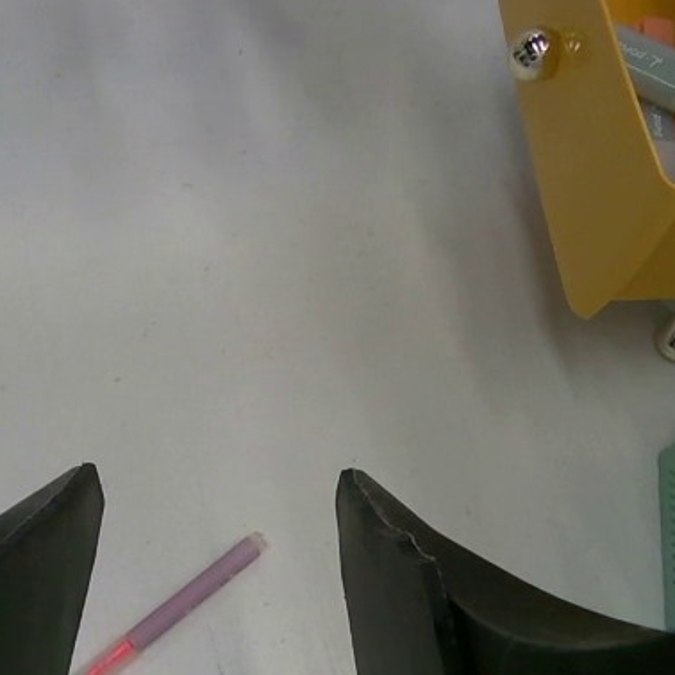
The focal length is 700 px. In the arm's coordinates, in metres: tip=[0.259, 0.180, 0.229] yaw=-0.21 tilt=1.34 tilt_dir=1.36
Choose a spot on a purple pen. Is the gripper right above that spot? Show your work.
Purple pen: at (177, 608)
Where the gripper would land: (236, 634)
Error right in the image ≈ -0.029 m
Error up in the image ≈ 0.011 m
Image right, in the arm's axes = (cos(yaw), sin(yaw)) = (cos(-0.21), sin(-0.21)) = (0.978, -0.208)
Image up, in the arm's axes = (-sin(yaw), cos(yaw)) = (0.208, 0.978)
Move = error right × image right + error up × image up = -0.029 × (0.978, -0.208) + 0.011 × (0.208, 0.978) = (-0.026, 0.017) m
Target = tip + move = (0.259, 0.180) + (-0.026, 0.017) = (0.233, 0.197) m
Distance to move = √((-0.026)² + 0.017²) = 0.031 m
Lined up (within 0.02 m)? 0.031 ≥ 0.02, so no
